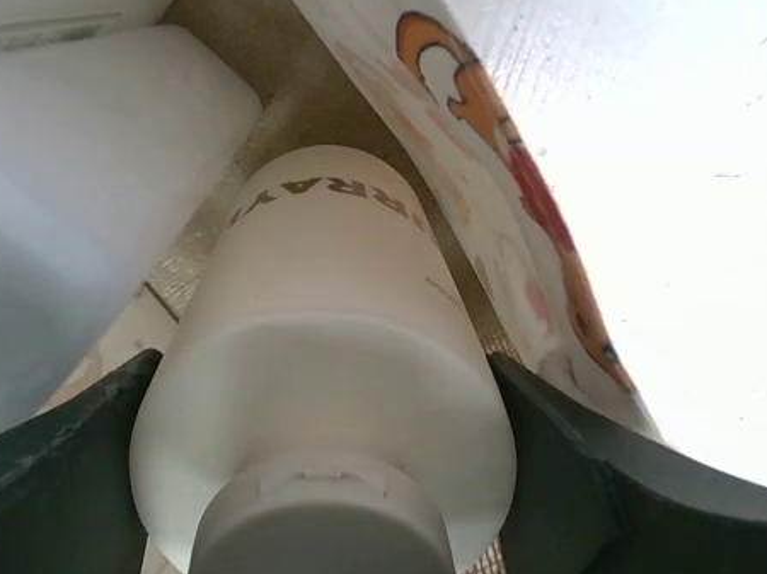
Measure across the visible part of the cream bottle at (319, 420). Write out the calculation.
Physical size ≈ 6.4 cm
Endpoints: (169, 350), (509, 509)
Size in pixels = √((509 − 169)² + (509 − 350)²) = 375 px
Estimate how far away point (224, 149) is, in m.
0.168
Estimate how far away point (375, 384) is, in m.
0.102
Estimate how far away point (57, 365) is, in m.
0.098
